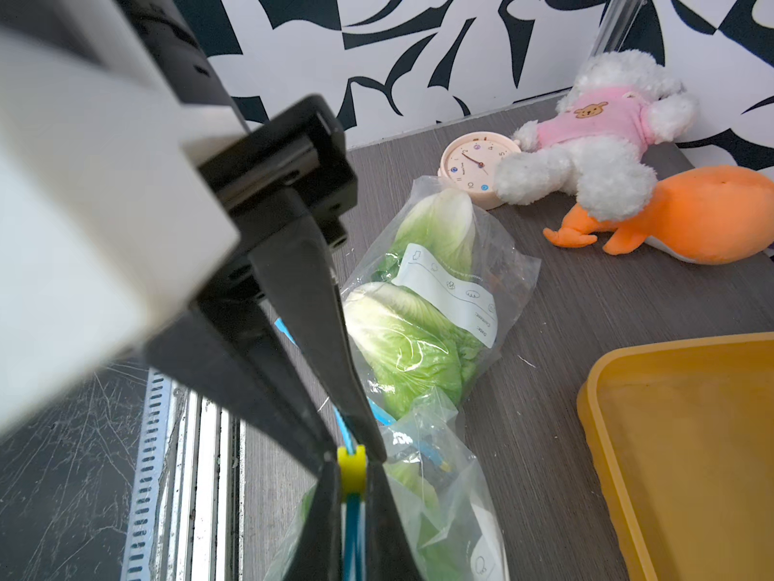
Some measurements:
With col = int(2 * x / width), which index would the fluffy white plush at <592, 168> get, column 0 or column 1? -> column 1
If an object sitting exactly at the photo's centre swapped places with the glossy yellow tray at <712, 420>, which way would that object move, right or left? -> right
